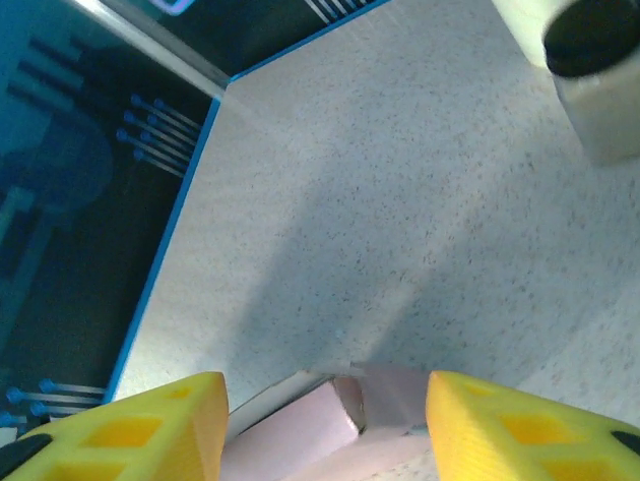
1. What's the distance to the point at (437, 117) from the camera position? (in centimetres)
It's roughly 38.1 cm from the lens.
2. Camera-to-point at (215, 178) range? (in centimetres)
67.9 cm or so.
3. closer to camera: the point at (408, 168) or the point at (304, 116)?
It looks like the point at (408, 168) is nearer.
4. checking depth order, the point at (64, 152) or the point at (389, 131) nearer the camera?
The point at (389, 131) is closer.
